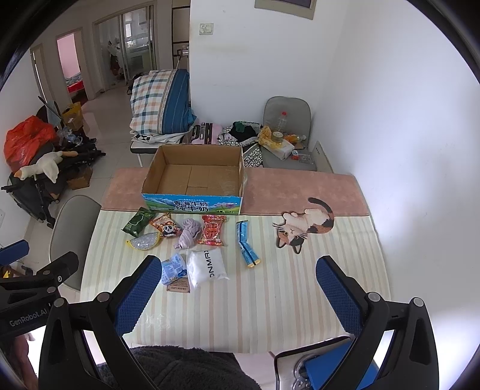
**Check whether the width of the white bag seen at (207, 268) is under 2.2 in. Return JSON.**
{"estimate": false}

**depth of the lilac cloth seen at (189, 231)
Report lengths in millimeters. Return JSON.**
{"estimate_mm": 572}

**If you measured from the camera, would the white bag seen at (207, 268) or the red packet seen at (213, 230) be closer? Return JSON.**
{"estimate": "white bag"}

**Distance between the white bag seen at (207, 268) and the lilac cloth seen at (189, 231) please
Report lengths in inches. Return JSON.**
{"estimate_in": 5.5}

